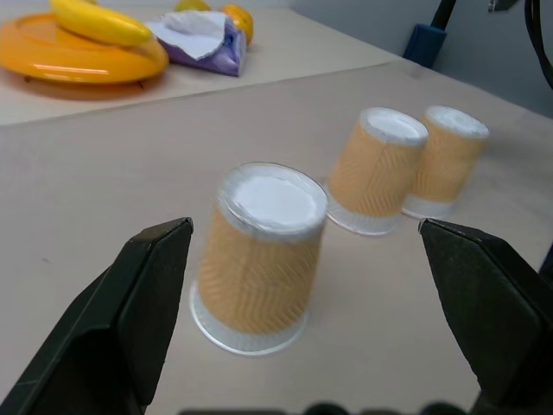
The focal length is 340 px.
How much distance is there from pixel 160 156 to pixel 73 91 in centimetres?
14.9

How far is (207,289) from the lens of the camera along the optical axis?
0.17 meters

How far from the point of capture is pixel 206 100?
1.320ft

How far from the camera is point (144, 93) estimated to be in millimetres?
385

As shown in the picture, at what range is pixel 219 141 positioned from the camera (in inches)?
13.28

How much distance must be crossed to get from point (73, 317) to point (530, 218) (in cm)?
41.0

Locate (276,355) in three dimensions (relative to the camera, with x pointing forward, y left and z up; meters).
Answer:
(0.182, 0.000, -0.078)

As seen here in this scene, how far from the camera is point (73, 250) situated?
20.7cm

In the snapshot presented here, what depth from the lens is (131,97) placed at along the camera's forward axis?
37.4 cm

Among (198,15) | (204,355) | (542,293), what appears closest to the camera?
(542,293)

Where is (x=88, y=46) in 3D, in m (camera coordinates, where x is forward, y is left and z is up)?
(0.352, 0.196, 0.173)

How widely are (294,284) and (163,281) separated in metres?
0.09

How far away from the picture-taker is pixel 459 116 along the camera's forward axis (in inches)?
11.43

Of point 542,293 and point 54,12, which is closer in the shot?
point 542,293

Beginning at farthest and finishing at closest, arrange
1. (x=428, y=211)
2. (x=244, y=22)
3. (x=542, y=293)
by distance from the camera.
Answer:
(x=244, y=22)
(x=428, y=211)
(x=542, y=293)

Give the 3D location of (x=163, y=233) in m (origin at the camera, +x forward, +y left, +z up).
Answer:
(0.082, 0.027, -0.006)

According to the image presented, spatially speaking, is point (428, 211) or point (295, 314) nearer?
point (295, 314)

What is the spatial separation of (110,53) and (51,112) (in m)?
0.09

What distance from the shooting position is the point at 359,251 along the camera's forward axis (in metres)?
0.26

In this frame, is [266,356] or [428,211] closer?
[266,356]

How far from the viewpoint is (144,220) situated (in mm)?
236

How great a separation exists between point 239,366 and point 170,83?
36.1 centimetres

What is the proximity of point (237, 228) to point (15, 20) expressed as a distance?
0.40 m
